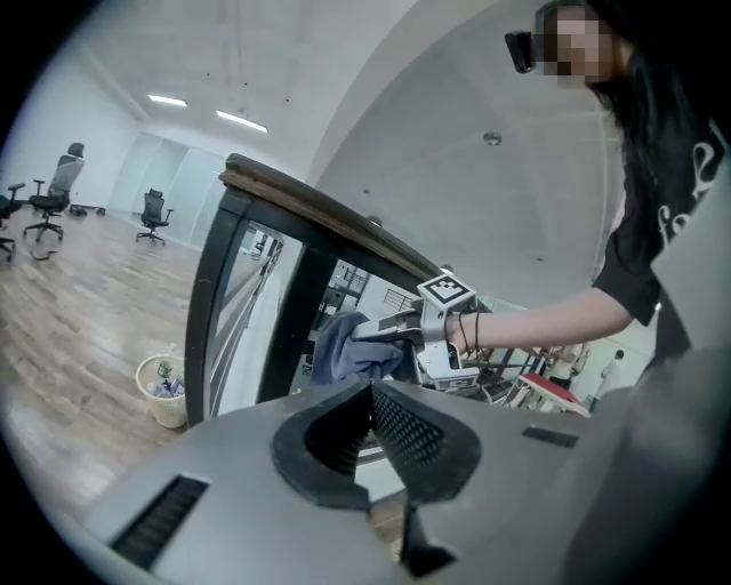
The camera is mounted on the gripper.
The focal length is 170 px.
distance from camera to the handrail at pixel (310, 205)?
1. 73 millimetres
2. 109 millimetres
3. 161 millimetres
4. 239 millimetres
4. 239 millimetres
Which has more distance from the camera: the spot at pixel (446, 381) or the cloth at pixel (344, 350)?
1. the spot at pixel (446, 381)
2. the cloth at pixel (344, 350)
2. the cloth at pixel (344, 350)
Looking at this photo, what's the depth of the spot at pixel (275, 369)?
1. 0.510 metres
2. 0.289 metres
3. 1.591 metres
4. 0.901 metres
2. 0.289 metres
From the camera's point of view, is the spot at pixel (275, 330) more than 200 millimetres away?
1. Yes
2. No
1. Yes
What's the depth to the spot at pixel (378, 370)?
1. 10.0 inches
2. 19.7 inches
1. 10.0 inches
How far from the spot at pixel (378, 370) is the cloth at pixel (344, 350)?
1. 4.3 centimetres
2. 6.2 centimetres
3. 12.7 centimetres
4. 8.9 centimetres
2. 6.2 centimetres
